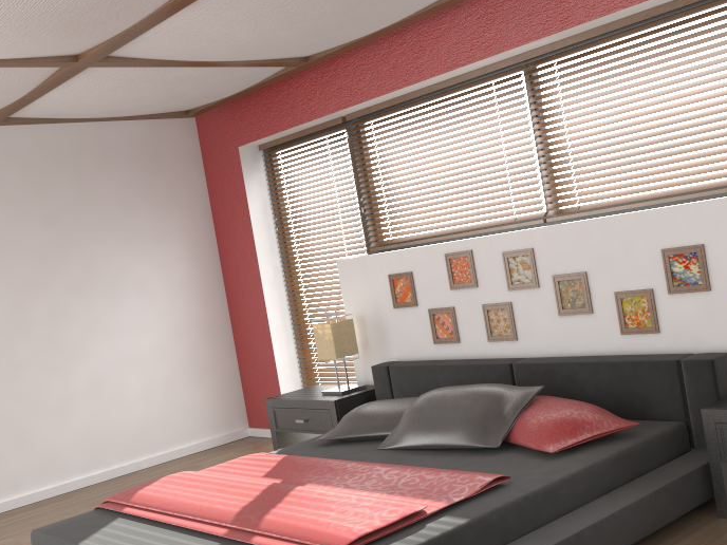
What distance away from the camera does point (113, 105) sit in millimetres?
5524

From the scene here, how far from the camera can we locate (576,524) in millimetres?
3203

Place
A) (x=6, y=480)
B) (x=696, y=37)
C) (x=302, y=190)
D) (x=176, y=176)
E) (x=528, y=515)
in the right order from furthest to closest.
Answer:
(x=176, y=176)
(x=302, y=190)
(x=6, y=480)
(x=696, y=37)
(x=528, y=515)

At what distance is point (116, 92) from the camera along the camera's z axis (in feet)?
17.2

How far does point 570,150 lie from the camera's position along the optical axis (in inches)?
188

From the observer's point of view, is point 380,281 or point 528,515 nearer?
point 528,515

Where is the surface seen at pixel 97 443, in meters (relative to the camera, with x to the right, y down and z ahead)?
(-1.78, 1.14, 6.29)

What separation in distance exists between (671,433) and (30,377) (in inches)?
160

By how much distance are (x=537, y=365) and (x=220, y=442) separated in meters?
3.14

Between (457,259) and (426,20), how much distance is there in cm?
131

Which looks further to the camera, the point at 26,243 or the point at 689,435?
the point at 26,243

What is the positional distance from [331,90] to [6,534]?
3.19 meters

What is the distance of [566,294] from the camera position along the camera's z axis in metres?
4.51

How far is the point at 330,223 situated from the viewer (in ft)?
20.6

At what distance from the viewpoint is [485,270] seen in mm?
4889

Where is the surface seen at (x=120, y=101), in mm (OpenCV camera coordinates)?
(-1411, -993, 5461)

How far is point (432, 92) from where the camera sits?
5413mm

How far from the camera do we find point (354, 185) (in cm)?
603

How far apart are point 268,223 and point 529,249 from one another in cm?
259

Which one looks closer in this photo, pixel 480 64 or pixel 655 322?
pixel 655 322

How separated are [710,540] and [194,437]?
4.21 metres

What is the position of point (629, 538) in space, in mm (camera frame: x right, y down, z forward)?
(935, 935, 3289)

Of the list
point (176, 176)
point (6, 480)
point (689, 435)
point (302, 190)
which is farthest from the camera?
point (176, 176)
